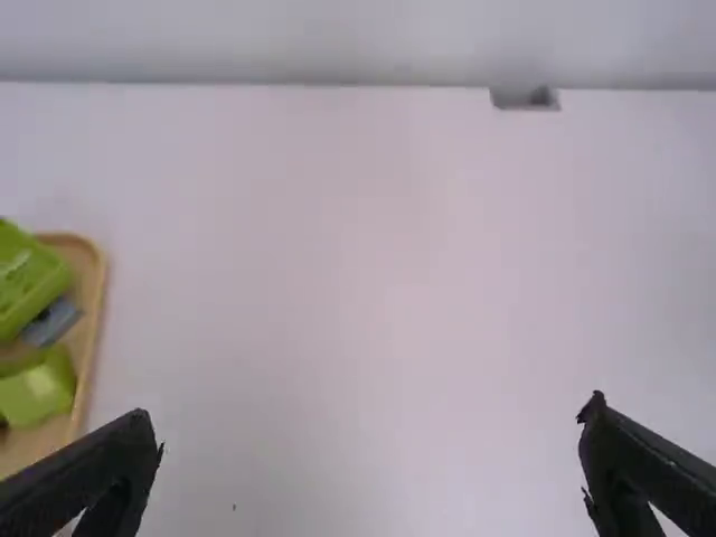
> Estimate the straight-line distance from the gripper tips to the green block at <38, 386>. Use a full sentence.
Distance from the claw tips to the green block at <38, 386> is estimated at 0.236 meters.
